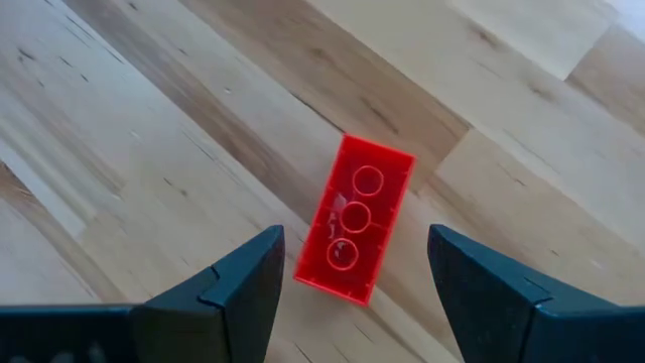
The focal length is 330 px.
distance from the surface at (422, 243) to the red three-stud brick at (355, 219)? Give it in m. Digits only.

0.038

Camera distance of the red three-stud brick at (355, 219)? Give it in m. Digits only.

0.135

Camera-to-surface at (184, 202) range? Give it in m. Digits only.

0.163

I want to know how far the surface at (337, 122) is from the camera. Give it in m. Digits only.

0.161

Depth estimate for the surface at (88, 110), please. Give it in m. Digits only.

0.177

